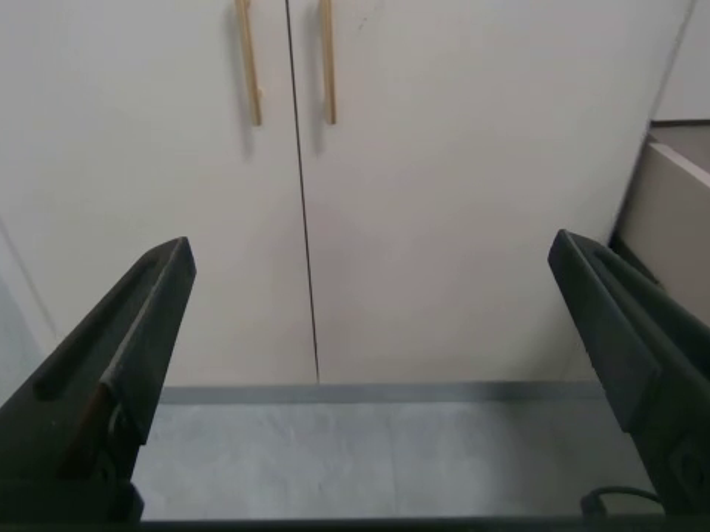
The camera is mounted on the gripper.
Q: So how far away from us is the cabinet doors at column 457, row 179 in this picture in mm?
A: approx. 613 millimetres
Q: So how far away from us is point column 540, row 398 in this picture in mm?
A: approx. 942 millimetres
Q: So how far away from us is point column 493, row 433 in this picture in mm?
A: approx. 883 millimetres
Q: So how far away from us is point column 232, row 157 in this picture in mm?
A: approx. 576 millimetres
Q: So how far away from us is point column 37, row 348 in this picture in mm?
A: approx. 728 millimetres
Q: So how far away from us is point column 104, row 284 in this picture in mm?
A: approx. 670 millimetres
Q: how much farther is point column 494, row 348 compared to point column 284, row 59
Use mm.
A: approx. 289 millimetres
